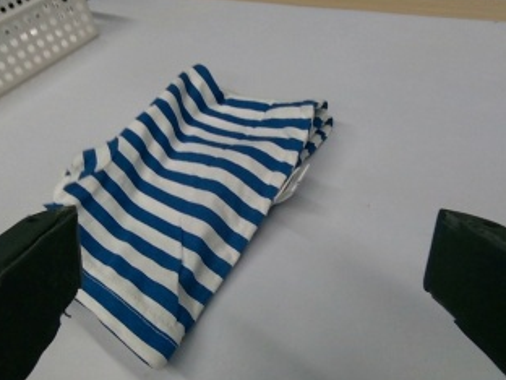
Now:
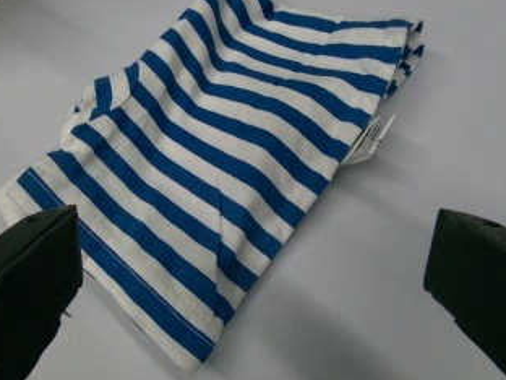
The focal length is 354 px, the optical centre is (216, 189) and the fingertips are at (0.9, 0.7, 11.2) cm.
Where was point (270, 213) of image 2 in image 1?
[220, 242]
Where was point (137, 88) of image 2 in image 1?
[116, 156]
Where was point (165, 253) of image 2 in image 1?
[137, 276]
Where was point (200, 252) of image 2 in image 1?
[165, 273]
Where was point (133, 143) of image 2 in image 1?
[113, 197]
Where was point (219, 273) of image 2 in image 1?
[181, 289]
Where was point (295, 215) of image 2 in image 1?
[241, 242]
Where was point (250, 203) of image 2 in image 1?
[205, 235]
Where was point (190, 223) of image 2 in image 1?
[157, 253]
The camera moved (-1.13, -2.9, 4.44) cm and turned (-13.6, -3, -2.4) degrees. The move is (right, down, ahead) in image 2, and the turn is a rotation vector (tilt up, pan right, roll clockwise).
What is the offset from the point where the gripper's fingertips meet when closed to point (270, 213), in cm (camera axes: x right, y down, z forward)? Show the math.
In image 1: (220, 242)
Lens distortion: small
Corrected for the turn = (220, 242) rotated by (13.6, 3, 2.4) degrees = (238, 158)
Parallax in y = 158 − 213 = -55 px
Pixels from centre = 158 − 189 = -31 px
Depth = (focal length × move down − pixels from centre × move ahead) ÷ parallax = (354 × (-2.9) − (-31) × 4.44) ÷ (-55) = (-1026.6 − (-137.64)) ÷ (-55) = -888.96 ÷ (-55) = 16.2 cm
Right of the camera = (x − centre x) × depth ÷ focal length = (270 − 216) × 16.2 ÷ 354 = 2.5 cm
Down from the camera = (y − centre y) × depth ÷ focal length = (213 − 189) × 16.2 ÷ 354 = 1.1 cm
Offset = (right, down, depth) − fingertips = (2.5, 1.1, 16.2) − (0.9, 0.7, 11.2) = (1.6, 0.4, 5.0) cm
Would the fingertips close on that exact spot? no
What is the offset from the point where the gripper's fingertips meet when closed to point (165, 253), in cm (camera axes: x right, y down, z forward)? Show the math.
In image 1: (137, 276)
Lens distortion: small
Corrected for the turn = (137, 276) rotated by (13.6, 3, 2.4) degrees = (157, 187)
Parallax in y = 187 − 253 = -66 px
Pixels from centre = 187 − 189 = -2 px
Depth = (focal length × move down − pixels from centre × move ahead) ÷ parallax = (354 × (-2.9) − (-2) × 4.44) ÷ (-66) = (-1026.6 − (-8.88)) ÷ (-66) = -1017.72 ÷ (-66) = 15.4 cm
Right of the camera = (x − centre x) × depth ÷ focal length = (165 − 216) × 15.4 ÷ 354 = -2.2 cm
Down from the camera = (y − centre y) × depth ÷ focal length = (253 − 189) × 15.4 ÷ 354 = 2.8 cm
Offset = (right, down, depth) − fingertips = (-2.2, 2.8, 15.4) − (0.9, 0.7, 11.2) = (-3.1, 2.1, 4.2) cm
Would the fingertips close on that exact spot? no
